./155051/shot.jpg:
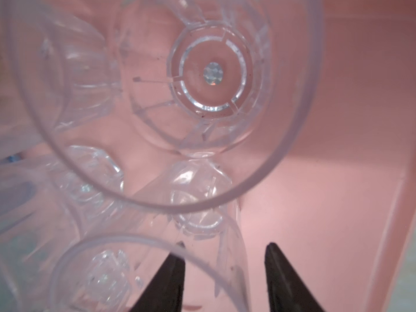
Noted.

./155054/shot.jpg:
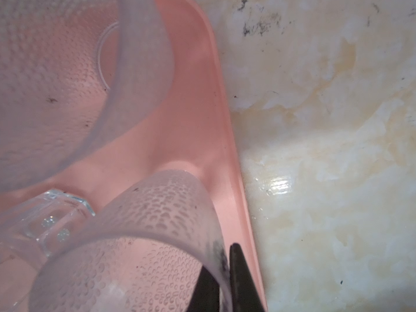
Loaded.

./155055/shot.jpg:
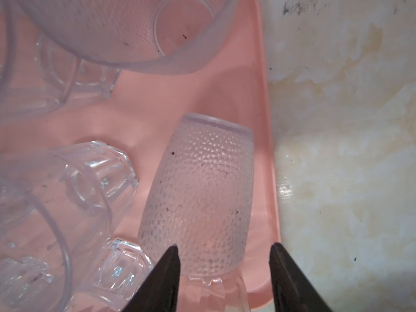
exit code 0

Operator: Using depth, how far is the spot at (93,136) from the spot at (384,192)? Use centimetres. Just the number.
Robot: 25.9
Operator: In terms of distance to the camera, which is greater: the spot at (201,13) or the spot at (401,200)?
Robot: spot at (401,200)
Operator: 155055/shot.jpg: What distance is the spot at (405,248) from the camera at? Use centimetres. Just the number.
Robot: 17.6
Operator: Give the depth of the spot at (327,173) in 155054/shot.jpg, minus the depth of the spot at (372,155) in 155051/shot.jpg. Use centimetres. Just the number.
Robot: 2.5
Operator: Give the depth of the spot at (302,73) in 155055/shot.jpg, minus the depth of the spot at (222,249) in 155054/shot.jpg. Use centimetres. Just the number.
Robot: 6.3
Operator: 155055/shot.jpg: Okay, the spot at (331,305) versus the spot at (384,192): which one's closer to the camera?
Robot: spot at (384,192)
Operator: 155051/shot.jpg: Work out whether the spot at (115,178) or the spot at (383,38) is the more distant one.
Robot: spot at (115,178)
